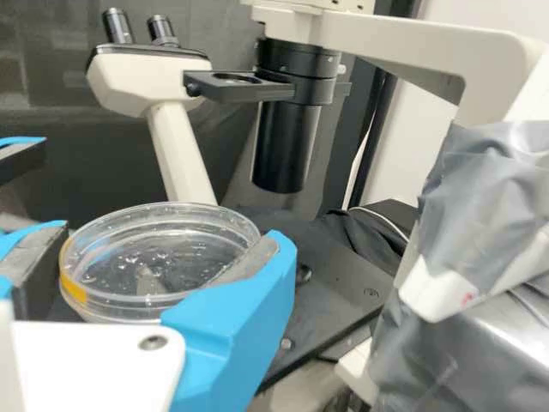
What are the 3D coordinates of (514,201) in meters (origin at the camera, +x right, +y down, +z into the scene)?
(0.101, -0.002, 0.163)

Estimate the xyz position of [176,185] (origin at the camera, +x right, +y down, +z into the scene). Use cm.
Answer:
(-10.2, -2.0, 40.5)

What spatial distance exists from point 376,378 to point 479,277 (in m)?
0.092

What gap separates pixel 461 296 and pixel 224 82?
0.179 m

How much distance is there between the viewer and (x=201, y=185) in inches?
16.34

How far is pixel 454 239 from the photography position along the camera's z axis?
0.173 metres

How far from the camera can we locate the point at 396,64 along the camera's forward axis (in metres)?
0.214

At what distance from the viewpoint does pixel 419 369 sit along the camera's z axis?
0.211 meters

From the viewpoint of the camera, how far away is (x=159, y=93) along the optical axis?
428 mm

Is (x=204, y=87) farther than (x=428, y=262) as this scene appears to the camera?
Yes

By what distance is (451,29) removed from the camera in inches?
7.28

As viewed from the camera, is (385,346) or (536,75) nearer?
(536,75)

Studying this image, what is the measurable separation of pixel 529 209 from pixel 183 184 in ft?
1.036

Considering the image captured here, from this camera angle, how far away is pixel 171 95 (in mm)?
437

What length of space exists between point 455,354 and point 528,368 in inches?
1.30

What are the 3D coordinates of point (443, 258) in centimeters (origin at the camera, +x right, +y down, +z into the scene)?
(7.7, 2.4, 17.6)

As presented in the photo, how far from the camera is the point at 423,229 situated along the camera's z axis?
0.191 m

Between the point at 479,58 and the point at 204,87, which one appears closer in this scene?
the point at 479,58

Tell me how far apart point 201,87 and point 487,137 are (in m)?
0.160

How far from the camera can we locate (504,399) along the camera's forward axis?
7.01 inches

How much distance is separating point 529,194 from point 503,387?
0.090 meters
